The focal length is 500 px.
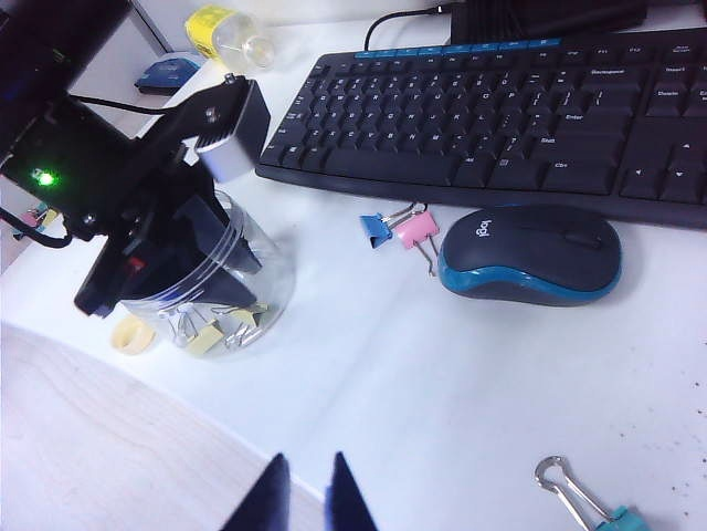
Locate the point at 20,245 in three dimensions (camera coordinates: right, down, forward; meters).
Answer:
(-0.468, -0.026, 0.696)

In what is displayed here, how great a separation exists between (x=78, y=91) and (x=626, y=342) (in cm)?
82.7

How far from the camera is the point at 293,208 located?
16.63 inches

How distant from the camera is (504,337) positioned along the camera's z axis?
0.28m

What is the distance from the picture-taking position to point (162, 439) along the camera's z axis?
404 millimetres

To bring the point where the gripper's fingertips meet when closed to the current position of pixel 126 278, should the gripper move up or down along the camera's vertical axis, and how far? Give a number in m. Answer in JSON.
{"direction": "up", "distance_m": 0.029}

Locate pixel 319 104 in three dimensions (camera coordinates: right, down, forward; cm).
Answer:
(-3.6, -14.2, 44.8)

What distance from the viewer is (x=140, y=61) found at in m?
0.84

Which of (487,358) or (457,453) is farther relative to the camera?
(487,358)

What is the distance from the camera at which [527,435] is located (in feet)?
0.80

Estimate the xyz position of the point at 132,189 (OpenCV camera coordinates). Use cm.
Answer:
(-12.5, -4.1, 27.7)

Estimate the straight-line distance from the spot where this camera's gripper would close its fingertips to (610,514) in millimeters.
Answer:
174

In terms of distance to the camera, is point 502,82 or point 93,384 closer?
point 502,82

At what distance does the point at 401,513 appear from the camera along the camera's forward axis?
24.4 centimetres

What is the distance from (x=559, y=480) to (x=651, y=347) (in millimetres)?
79

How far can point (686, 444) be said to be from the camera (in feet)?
0.70

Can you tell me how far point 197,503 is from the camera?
0.36 m

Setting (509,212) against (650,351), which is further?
(509,212)

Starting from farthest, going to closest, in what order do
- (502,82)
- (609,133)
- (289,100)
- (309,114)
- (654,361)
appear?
(289,100) > (309,114) > (502,82) > (609,133) > (654,361)

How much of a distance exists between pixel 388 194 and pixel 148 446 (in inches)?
10.90

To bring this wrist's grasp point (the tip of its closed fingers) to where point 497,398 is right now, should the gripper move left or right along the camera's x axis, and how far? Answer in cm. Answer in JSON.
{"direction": "right", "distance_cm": 8.0}

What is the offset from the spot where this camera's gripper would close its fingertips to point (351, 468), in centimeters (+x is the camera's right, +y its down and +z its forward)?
(0.5, 7.1, 17.1)

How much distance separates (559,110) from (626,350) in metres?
0.16

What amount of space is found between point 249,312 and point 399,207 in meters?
0.13

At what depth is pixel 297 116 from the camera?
0.45 metres

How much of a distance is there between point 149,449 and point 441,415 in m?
0.26

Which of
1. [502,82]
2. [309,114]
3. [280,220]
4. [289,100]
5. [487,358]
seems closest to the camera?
[487,358]
